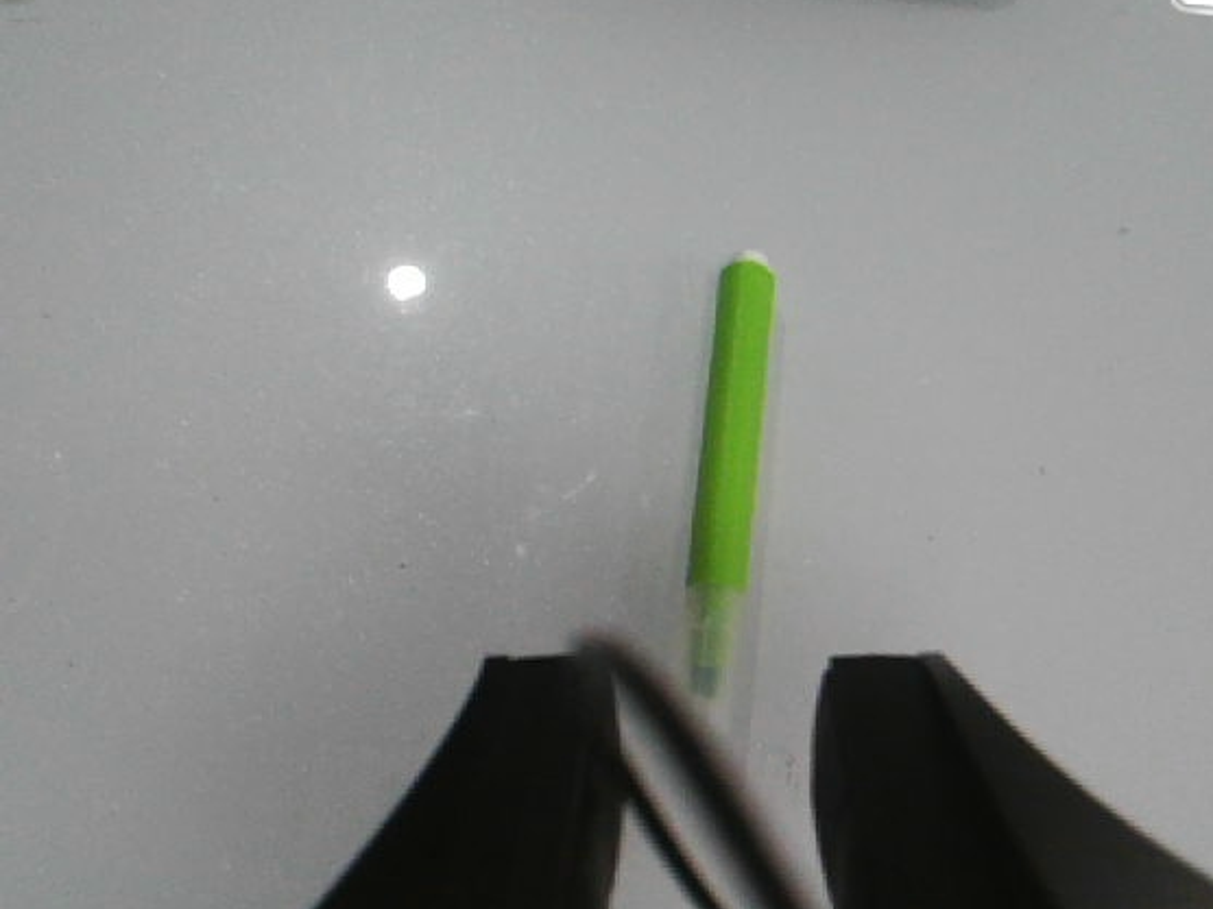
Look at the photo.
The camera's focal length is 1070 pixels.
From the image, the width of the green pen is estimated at 15 mm.
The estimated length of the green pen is 123 mm.
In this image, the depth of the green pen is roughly 278 mm.
